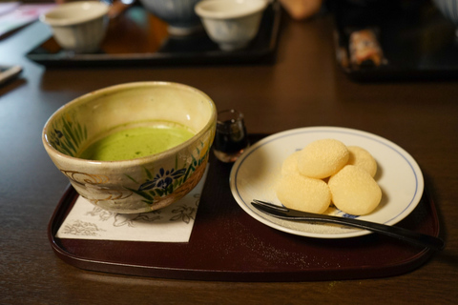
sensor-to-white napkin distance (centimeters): 41.4
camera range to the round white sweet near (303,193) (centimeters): 40.0
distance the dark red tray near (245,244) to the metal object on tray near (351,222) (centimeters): 7.4
